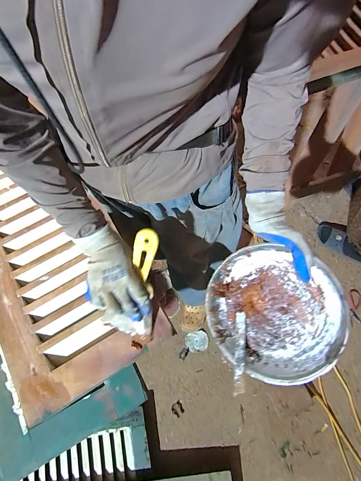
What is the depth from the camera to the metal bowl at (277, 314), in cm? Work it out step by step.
Edges: (206, 314), (350, 314)
Actual span parallel to the image plane ~ 23.9 cm
Apparent span = 350 - 206 = 144 px
Focal length ~ 260 px
Distance = focal length * actual span / apparent span = 260 * 23.9 / 144 = 43.2 cm
